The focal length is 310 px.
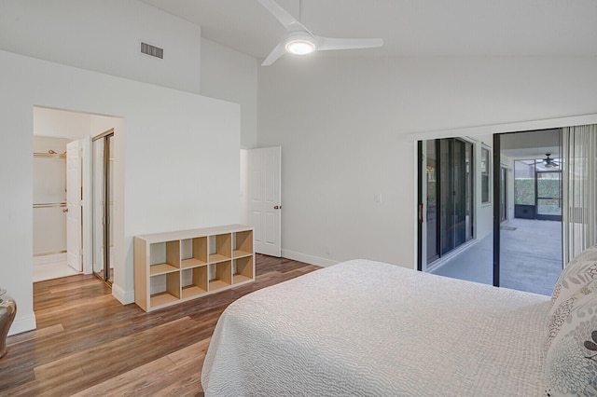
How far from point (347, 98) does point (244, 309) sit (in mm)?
3736

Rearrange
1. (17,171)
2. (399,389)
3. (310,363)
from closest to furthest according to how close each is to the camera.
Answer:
(399,389)
(310,363)
(17,171)

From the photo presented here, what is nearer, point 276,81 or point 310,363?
point 310,363

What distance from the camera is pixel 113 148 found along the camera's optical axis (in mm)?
3828

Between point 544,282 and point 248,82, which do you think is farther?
point 248,82

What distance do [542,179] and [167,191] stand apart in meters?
4.14

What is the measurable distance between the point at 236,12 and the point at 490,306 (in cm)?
409

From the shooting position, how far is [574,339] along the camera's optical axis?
0.95 m

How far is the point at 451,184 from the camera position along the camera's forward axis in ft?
13.1

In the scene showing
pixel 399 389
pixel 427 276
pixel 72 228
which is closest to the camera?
pixel 399 389

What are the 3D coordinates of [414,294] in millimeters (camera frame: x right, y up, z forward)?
(689, -573, 1854)

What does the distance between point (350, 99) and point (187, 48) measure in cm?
241

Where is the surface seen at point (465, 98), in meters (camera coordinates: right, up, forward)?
(1.89, 1.13, 3.53)

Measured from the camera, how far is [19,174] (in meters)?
2.74

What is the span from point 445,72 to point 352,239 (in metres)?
2.47

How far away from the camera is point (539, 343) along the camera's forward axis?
1.28 m

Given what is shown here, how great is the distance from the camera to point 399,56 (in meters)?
3.98

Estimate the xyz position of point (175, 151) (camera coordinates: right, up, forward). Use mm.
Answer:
(-1489, 572, 3797)

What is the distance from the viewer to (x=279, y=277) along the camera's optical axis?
444 centimetres

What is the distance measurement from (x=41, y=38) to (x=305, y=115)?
3.39m

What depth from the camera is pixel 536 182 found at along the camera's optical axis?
10.8ft

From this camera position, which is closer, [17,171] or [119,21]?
[17,171]

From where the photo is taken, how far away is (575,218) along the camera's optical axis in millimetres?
2930
